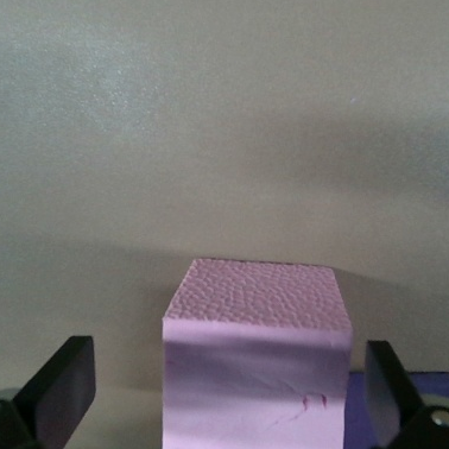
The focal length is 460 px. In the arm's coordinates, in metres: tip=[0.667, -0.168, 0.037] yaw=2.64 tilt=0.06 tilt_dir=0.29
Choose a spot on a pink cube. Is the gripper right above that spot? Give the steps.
Pink cube: pixel (253, 375)
Where the gripper would land: (230, 363)
Error right in the picture ≈ 0.009 m
Error up in the picture ≈ 0.006 m (as if seen from straight overhead; perspective puts the point's pixel below the landing spot)
Picture right, in the arm's axes = (cos(yaw), sin(yaw)) = (cos(2.64), sin(2.64)) = (-0.877, 0.481)
Picture up, in the arm's axes = (-sin(yaw), cos(yaw)) = (-0.481, -0.877)
Move = error right × picture right + error up × picture up = 0.009 × (-0.877, 0.481) + 0.006 × (-0.481, -0.877) = (-0.011, -0.001) m
New position = tip + move = (0.667, -0.168) + (-0.011, -0.001) = (0.656, -0.169) m
Distance to move = √((-0.011)² + (-0.001)²) = 0.011 m
Lined up (within 0.02 m)? 0.011 < 0.02, so yes
